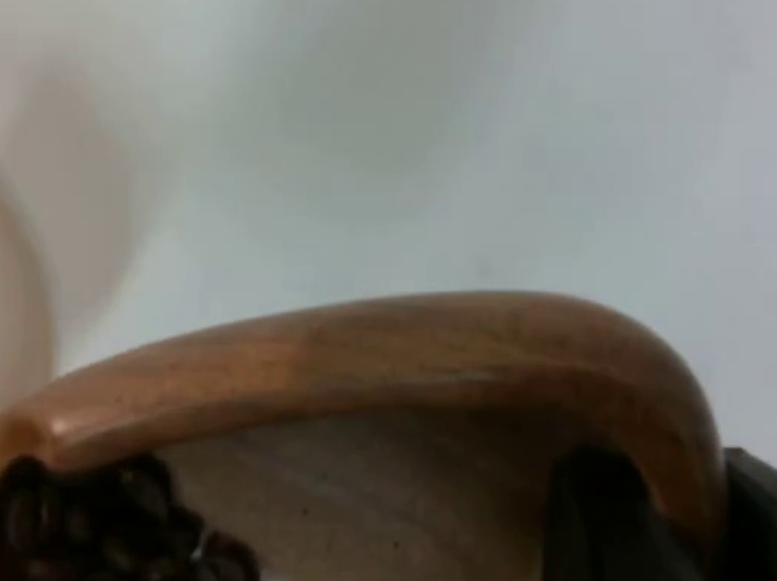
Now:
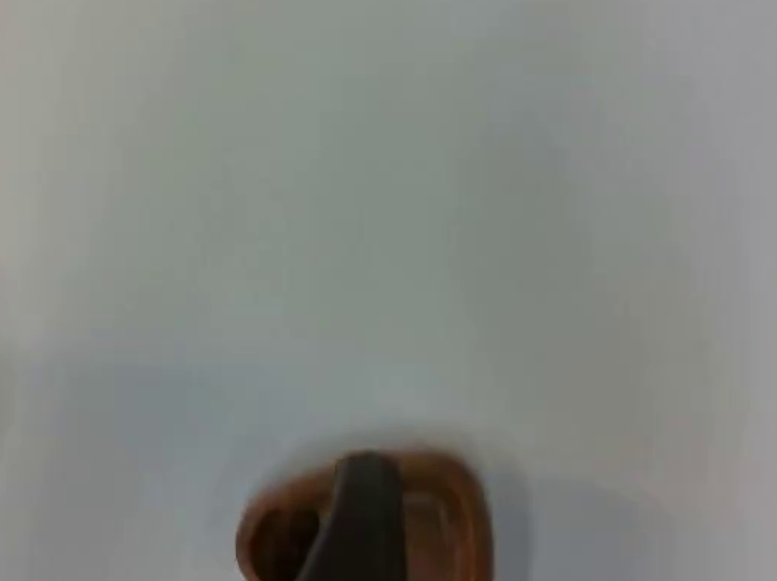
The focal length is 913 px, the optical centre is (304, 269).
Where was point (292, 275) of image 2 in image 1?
[464, 87]
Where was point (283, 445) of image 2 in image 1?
[405, 259]
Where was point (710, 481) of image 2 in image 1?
out of view
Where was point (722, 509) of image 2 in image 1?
out of view
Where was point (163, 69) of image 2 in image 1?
out of view
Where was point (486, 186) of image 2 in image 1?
[698, 52]
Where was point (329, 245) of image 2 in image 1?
[514, 66]
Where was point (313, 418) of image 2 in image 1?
[443, 241]
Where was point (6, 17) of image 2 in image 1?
out of view
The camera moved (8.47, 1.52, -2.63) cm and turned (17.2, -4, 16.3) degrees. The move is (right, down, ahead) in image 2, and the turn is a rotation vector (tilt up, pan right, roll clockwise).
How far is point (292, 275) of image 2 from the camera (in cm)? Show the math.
In image 1: (464, 87)
Lens distortion: small
Corrected for the turn = (464, 87) rotated by (-17.2, 4, -16.3) degrees = (507, 313)
Shift in x = 507 - 292 = 215 px
Pixels from centre = 507 - 304 = 203 px
Depth = (focal length × move right - pixels from centre × move ahead) / shift = (913 × 8.47 - 203 × (-2.63)) / 215 = (7733.11 - (-533.89)) / 215 = 8267 / 215 = 38.5 cm
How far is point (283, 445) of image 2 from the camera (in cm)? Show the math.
In image 1: (405, 259)
Lens distortion: small
Corrected for the turn = (405, 259) rotated by (-17.2, 4, -16.3) degrees = (508, 499)
Shift in x = 508 - 283 = 225 px
Pixels from centre = 508 - 304 = 204 px
Depth = (focal length × move right - pixels from centre × move ahead) / shift = (913 × 8.47 - 204 × (-2.63)) / 225 = (7733.11 - (-536.52)) / 225 = 8269.63 / 225 = 36.8 cm
